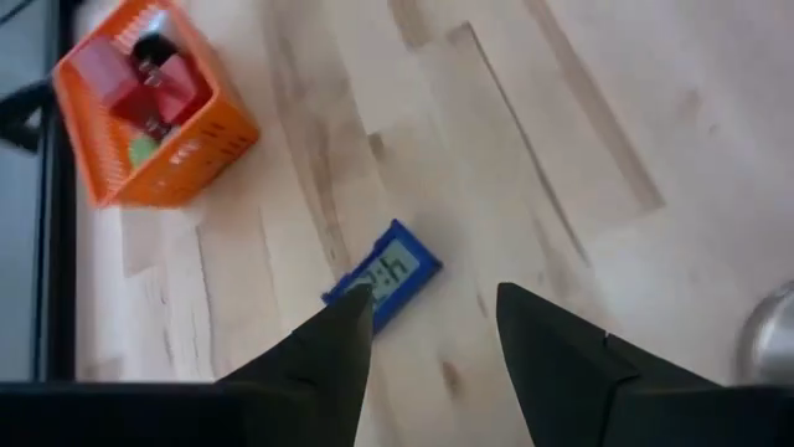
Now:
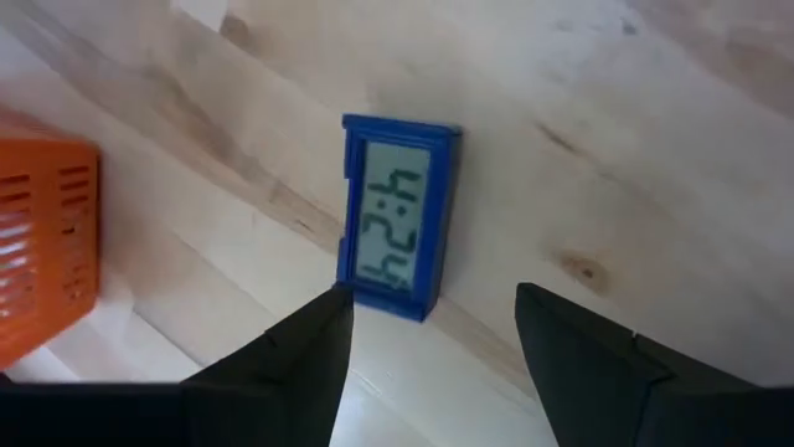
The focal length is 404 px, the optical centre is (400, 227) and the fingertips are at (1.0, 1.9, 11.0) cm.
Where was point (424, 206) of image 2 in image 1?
[398, 288]
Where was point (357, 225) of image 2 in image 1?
[360, 273]
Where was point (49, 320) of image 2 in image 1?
[154, 198]
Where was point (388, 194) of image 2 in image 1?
[386, 269]
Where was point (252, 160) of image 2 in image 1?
[333, 203]
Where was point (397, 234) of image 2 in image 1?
[376, 290]
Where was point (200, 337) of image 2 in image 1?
[221, 273]
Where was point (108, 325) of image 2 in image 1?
[172, 225]
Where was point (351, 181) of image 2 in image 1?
[373, 250]
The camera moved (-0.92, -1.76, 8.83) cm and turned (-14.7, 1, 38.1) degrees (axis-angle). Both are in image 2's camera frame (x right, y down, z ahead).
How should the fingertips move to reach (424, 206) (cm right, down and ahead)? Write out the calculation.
Match in image 1: (398, 288)
Lens distortion: small
With the camera's turn undone = (398, 288) rotated by (14.7, -1, -38.1) degrees = (396, 182)
Shift in x = 396 - 424 = -28 px
Pixels from centre = 396 - 400 = -4 px
Depth = (focal length · move right - pixels from centre · move ahead) / shift = (404 · (-0.92) - (-4) · 8.83) / (-28) = (-371.68 - (-35.32)) / (-28) = -336.36 / (-28) = 12.0 cm
Right of the camera = (x - centre x) · depth / focal length = (424 - 400) · 12.0 / 404 = 0.7 cm
Down from the camera = (y - centre y) · depth / focal length = (206 - 227) · 12.0 / 404 = -0.6 cm
From the fingertips = (right, down, depth) - fingertips = (0.7, -0.6, 12.0) - (1.0, 1.9, 11.0) = (-0.3, -2.5, 1.0) cm
Between the fingers? no
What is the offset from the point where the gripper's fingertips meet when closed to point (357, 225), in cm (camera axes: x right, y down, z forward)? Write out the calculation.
Match in image 1: (360, 273)
Lens distortion: small
With the camera's turn undone = (360, 273) rotated by (14.7, -1, -38.1) degrees = (357, 194)
Shift in y = 194 - 225 = -31 px
Pixels from centre = 194 - 227 = -33 px
Depth = (focal length · move down - pixels from centre · move ahead) / shift = (404 · (-1.76) - (-33) · 8.83) / (-31) = (-711.04 - (-291.39)) / (-31) = -419.65 / (-31) = 13.5 cm
Right of the camera = (x - centre x) · depth / focal length = (357 - 400) · 13.5 / 404 = -1.4 cm
Down from the camera = (y - centre y) · depth / focal length = (225 - 227) · 13.5 / 404 = -0.1 cm
From the fingertips = (right, down, depth) - fingertips = (-1.4, -0.1, 13.5) - (1.0, 1.9, 11.0) = (-2.4, -2.0, 2.5) cm
Between the fingers? no
